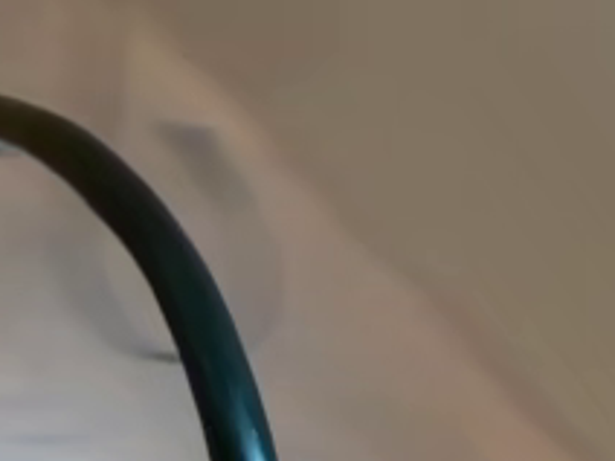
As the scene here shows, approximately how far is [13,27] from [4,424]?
0.243 metres

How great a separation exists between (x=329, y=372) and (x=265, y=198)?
0.129 meters

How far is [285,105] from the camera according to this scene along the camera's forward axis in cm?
65.9

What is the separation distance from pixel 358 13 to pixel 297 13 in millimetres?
42

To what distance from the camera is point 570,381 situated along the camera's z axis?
0.718 meters

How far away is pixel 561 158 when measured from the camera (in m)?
0.593

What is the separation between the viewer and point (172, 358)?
584 millimetres

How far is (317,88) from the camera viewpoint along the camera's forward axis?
635mm

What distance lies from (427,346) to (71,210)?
0.296 m

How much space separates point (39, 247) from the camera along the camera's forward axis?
0.550 metres

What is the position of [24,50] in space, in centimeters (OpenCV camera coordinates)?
(-17.7, -11.2, 58.1)

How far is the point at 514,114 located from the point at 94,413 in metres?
0.311

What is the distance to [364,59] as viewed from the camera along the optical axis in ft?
1.983

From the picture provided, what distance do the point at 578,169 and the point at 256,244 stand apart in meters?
0.217

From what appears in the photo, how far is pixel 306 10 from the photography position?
0.599m

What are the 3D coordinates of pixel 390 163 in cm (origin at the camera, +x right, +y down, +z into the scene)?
(5.6, -4.6, 65.1)

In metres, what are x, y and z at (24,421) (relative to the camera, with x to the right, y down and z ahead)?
(-0.156, 0.105, 0.516)

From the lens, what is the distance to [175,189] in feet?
2.038
